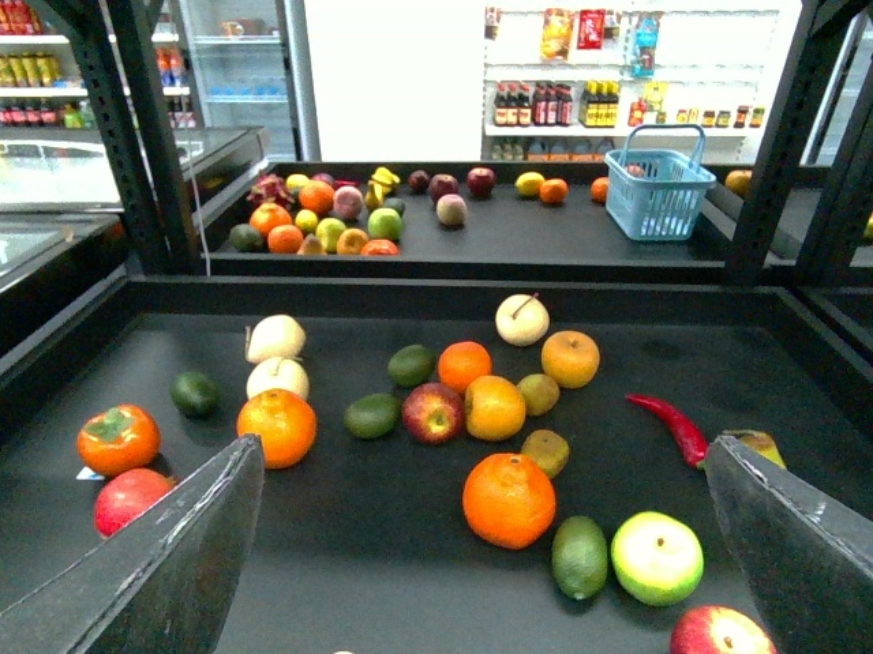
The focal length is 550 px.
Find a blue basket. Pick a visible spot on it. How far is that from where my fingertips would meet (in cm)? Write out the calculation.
Where the fingertips would meet: at (478, 455), depth ≈ 10.0 cm
Blue basket: at (658, 192), depth ≈ 125.6 cm
Forward = object depth - fingertip depth = 125.6 - 10.0 = 115.6 cm
Right of the fingertips ≈ 50.9 cm
Down from the fingertips ≈ -35.1 cm
Total distance = sqrt(forward^2 + right^2 + down^2) = sqrt(115.6^2 + 50.9^2 + (-35.1)^2) = 131.1 cm
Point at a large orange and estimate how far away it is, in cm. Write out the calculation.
Pixel: (508, 499)
Edge pixels: (476, 465), (540, 536)
Size in pixels = sqrt((540 - 476)^2 + (536 - 465)^2) = 96 px
True size ≈ 9.6 cm
Distance from the camera = focal length * true size / size in pixels = 550 * 9.6 / 96 = 55.0 cm
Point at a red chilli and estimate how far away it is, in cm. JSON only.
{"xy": [671, 424], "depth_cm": 71.6}
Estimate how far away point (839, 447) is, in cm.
70.6
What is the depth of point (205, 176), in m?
1.403
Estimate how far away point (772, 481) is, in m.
0.083
